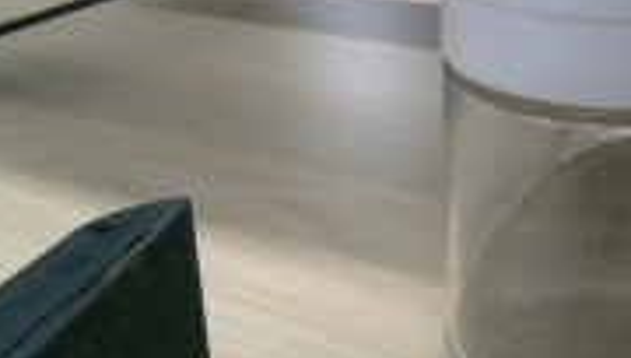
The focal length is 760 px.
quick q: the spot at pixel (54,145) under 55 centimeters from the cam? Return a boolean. True
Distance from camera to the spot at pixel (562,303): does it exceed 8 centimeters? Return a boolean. True
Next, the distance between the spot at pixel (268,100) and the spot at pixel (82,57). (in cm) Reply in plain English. It comes to 12.2 centimeters.
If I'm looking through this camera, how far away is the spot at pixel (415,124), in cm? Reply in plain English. I'd say 32.1 centimeters.
